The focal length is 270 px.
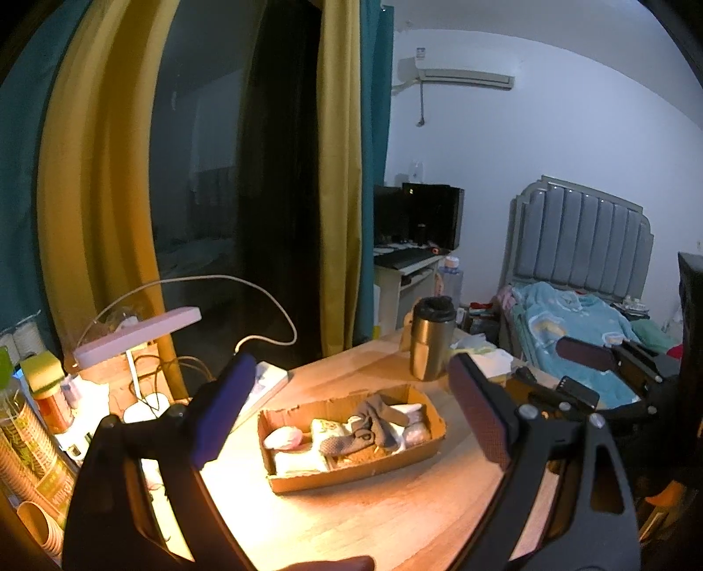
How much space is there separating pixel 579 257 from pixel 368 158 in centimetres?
188.0

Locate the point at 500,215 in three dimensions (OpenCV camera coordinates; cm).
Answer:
(119.1, -54.3, 183.3)

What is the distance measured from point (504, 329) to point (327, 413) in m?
1.740

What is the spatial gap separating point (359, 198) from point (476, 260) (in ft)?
4.583

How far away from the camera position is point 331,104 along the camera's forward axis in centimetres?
82.8

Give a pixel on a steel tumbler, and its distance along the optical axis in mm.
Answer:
(431, 336), 488 mm

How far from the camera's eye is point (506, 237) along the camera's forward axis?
6.114 ft

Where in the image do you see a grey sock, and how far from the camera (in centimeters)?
(374,424), 36.7 centimeters

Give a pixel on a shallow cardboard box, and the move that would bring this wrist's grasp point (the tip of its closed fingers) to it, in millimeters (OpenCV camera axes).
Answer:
[407,459], offset (85, 220, 192)

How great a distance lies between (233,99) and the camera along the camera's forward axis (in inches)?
31.45

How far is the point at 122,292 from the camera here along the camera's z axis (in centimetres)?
38.0

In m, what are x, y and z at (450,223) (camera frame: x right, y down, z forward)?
(0.698, -0.417, 1.745)

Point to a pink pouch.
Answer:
(284, 437)

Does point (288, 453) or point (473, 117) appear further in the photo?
point (473, 117)

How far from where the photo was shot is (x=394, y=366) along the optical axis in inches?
23.23

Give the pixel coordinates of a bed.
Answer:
[580, 334]

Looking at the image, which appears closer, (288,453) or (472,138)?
(288,453)

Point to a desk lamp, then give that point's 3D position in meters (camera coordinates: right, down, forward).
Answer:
[136,334], at (-0.195, 0.046, 0.187)

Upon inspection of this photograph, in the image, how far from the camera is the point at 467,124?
5.626ft

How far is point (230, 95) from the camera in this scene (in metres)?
0.783

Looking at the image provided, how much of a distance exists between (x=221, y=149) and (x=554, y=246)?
2.261m

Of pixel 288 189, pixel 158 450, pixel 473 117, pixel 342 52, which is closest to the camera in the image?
pixel 158 450

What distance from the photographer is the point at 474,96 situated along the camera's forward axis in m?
1.605
